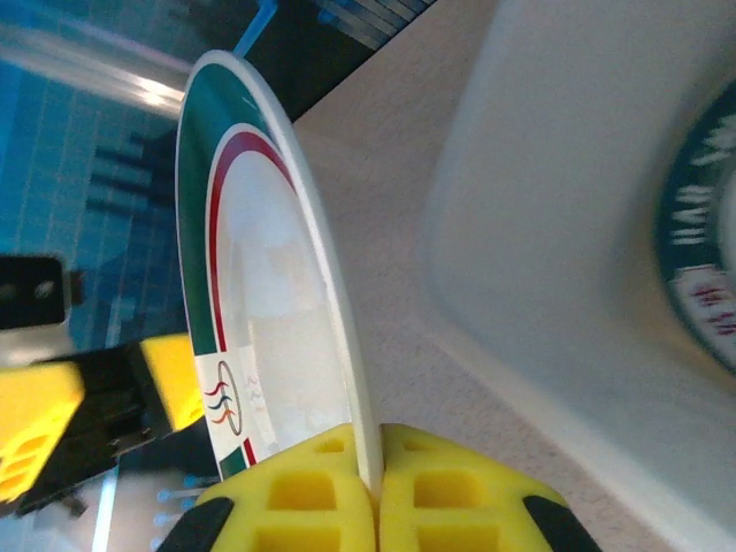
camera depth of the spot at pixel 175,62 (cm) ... 68.9
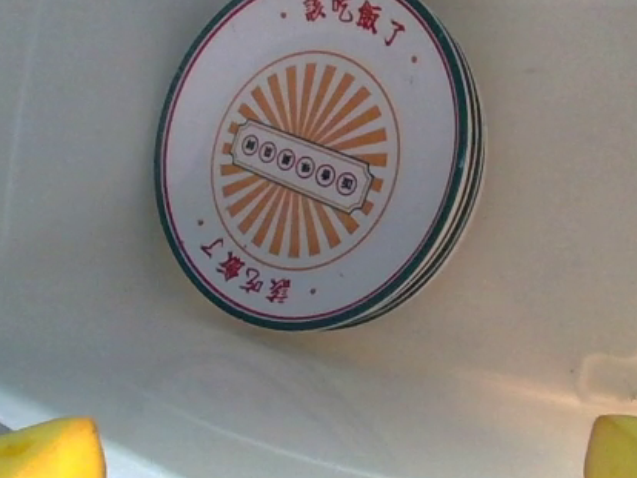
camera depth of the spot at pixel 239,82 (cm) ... 32.6
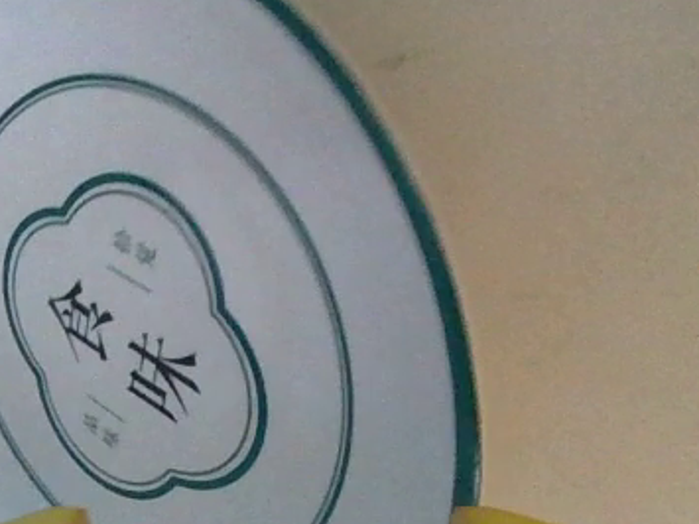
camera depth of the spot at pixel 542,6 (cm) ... 15.2
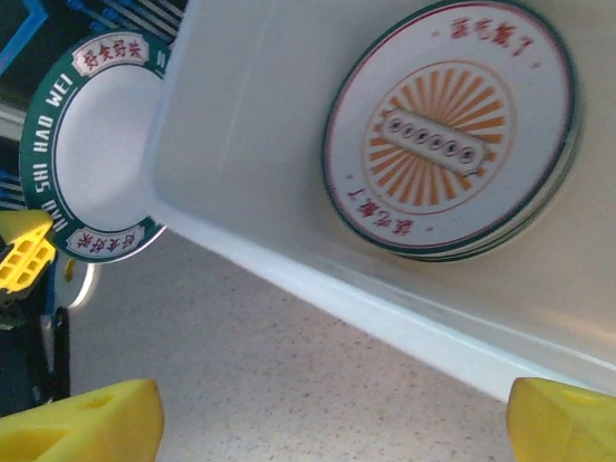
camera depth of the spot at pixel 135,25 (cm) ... 64.4
